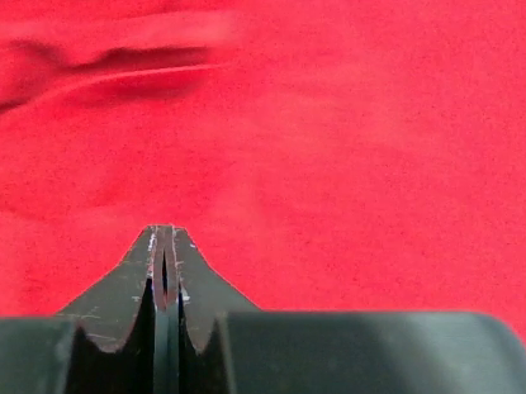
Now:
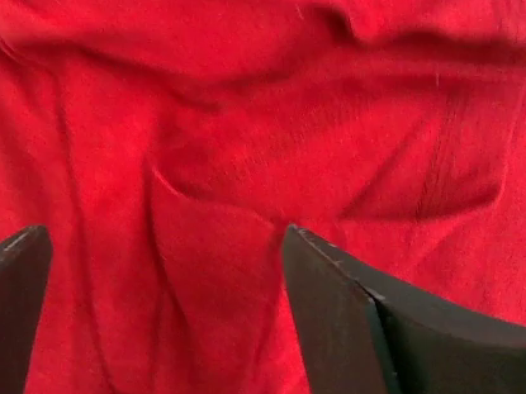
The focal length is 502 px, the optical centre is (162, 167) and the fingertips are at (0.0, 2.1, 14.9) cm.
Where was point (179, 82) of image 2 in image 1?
out of view
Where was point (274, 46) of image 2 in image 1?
[6, 78]
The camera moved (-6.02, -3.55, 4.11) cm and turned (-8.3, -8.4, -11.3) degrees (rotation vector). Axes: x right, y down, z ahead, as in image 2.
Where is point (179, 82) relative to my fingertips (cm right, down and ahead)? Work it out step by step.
Same point in image 1: out of view, so can't triangulate
Depth by eye ≈ 16.2 cm
Right of the camera = (x - centre x) × depth / focal length = (179 - 162) × 16.2 / 502 = 0.5 cm
Down from the camera = (y - centre y) × depth / focal length = (82 - 167) × 16.2 / 502 = -2.7 cm
From the fingertips = (right, down, depth) - fingertips = (0.5, -2.7, 16.2) - (0.0, 2.1, 14.9) = (0.5, -4.8, 1.3) cm
Between the fingers? no
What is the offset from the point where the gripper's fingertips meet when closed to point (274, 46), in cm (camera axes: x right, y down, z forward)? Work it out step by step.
Same point in image 1: (6, 78)
Lens distortion: small
Without the rotation = (6, 78) rotated by (8.3, 8.4, 11.3) degrees = (106, -17)
Parallax in x = 106 - 274 = -168 px
Pixels from centre = 106 - 162 = -56 px
Depth = (focal length × move right - pixels from centre × move ahead) / parallax = (502 × (-6.02) - (-56) × 4.11) / (-168) = (-3022.04 - (-230.16)) / (-168) = -2791.88 / (-168) = 16.6 cm
Right of the camera = (x - centre x) × depth / focal length = (274 - 162) × 16.6 / 502 = 3.7 cm
Down from the camera = (y - centre y) × depth / focal length = (46 - 167) × 16.6 / 502 = -4.0 cm
From the fingertips = (right, down, depth) - fingertips = (3.7, -4.0, 16.6) - (0.0, 2.1, 14.9) = (3.7, -6.1, 1.7) cm
Between the fingers? no
